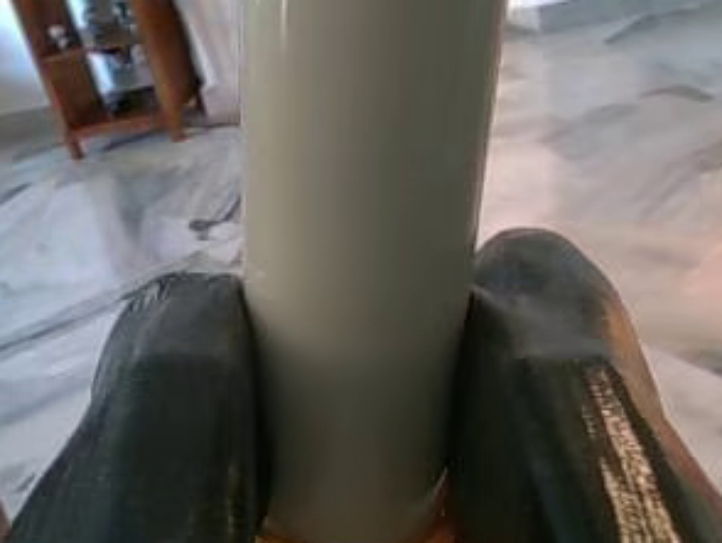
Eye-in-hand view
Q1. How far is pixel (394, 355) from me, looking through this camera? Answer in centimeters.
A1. 8.3

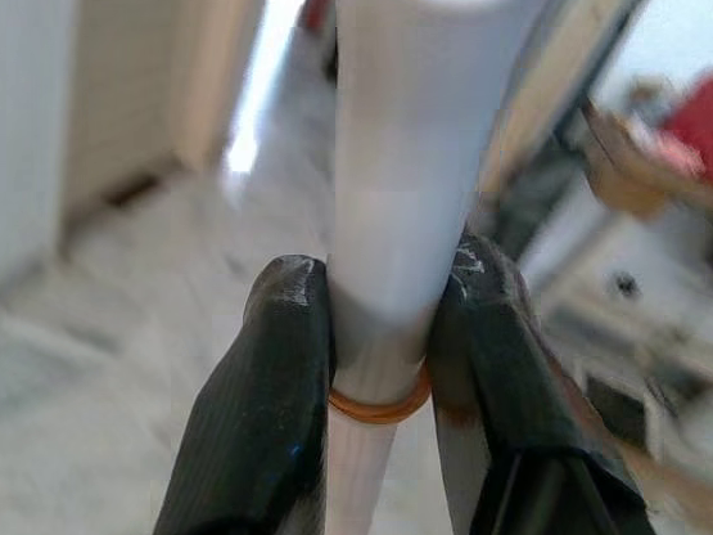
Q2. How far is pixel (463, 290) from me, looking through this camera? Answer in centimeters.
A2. 8.0

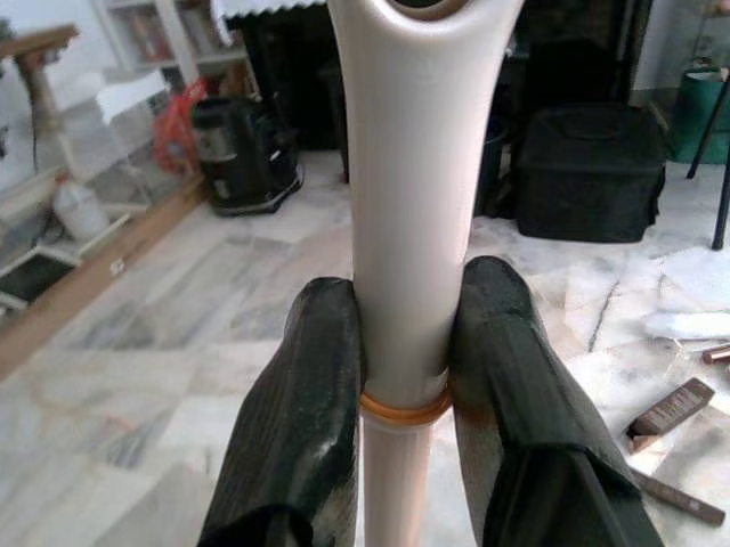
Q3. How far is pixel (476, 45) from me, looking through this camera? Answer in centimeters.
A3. 6.1

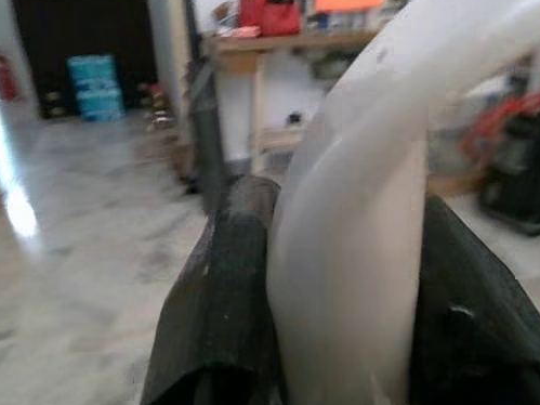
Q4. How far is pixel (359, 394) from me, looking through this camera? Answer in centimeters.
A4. 6.3

